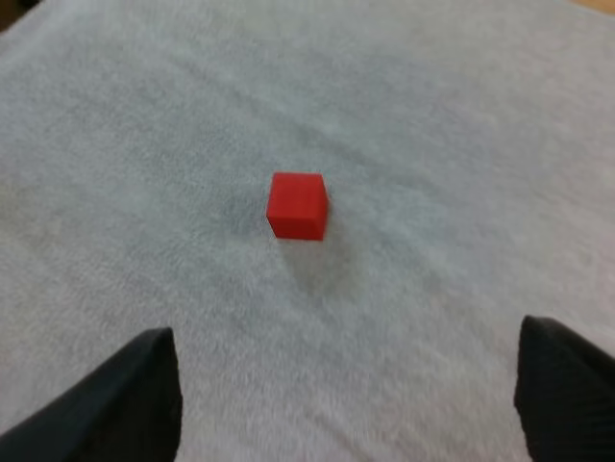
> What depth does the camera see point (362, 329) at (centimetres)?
43
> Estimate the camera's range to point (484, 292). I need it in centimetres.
43
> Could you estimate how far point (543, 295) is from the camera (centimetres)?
43
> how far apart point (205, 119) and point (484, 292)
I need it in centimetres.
30
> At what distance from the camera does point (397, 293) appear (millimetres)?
444
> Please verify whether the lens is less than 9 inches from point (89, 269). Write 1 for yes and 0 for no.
0
